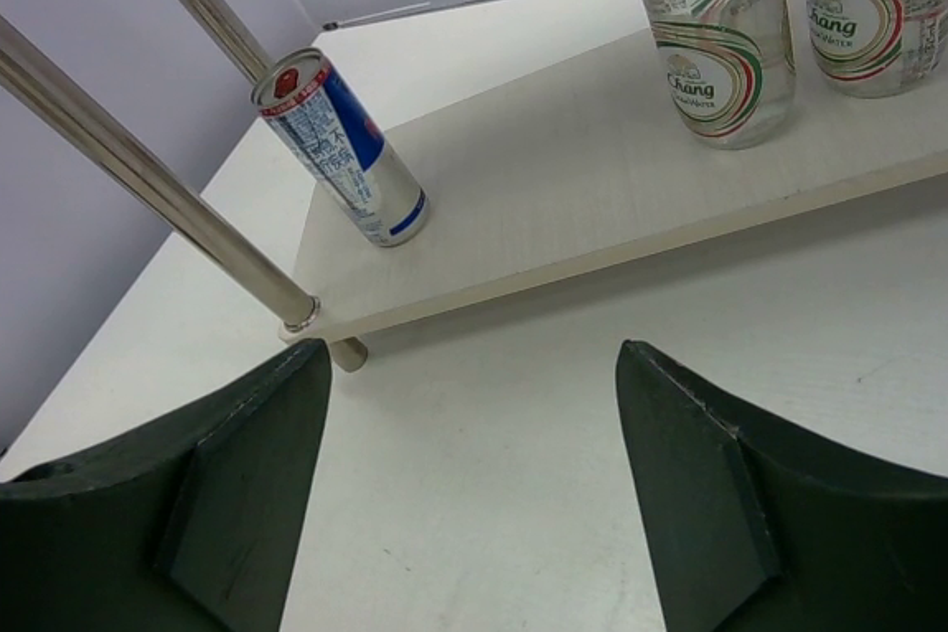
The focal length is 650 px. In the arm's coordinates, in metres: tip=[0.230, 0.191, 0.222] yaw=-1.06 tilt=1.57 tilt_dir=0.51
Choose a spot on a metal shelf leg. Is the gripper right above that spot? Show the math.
Metal shelf leg: pixel (131, 149)
Spot straight below the gripper: (685, 588)
Offset right in the image ~ -0.199 m
Offset up in the image ~ 0.179 m
Image right, in the arm's axes = (cos(yaw), sin(yaw)) = (cos(-1.06), sin(-1.06)) = (0.489, -0.872)
Image up, in the arm's axes = (-sin(yaw), cos(yaw)) = (0.872, 0.489)
Move = offset right * image right + offset up * image up = -0.199 * (0.489, -0.872) + 0.179 * (0.872, 0.489) = (0.059, 0.261) m
Target = tip + move = (0.230, 0.191) + (0.059, 0.261) = (0.289, 0.452) m
Length of the move = sqrt(0.059**2 + 0.261**2) = 0.268 m
Lined up (within 0.02 m)? 0.268 >= 0.02, so no
